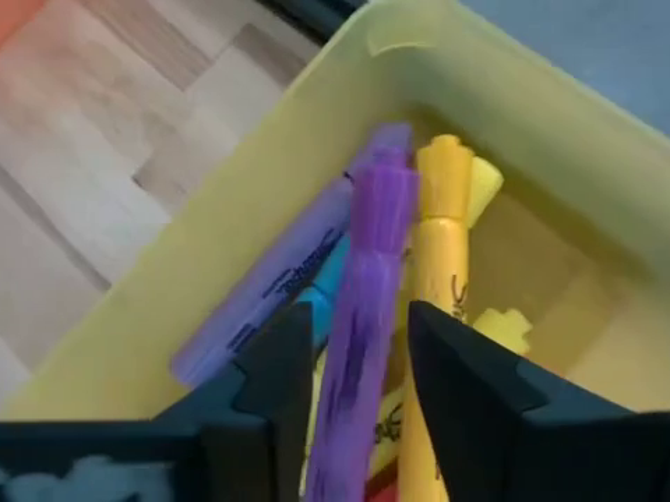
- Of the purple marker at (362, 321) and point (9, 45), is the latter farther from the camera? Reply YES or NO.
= YES
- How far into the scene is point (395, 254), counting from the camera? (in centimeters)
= 13.7
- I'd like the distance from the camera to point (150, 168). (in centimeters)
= 19.3
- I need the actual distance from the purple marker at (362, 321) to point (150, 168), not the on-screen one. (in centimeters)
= 12.2
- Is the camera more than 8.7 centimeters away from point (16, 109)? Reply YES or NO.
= YES
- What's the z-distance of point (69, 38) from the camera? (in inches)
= 8.3
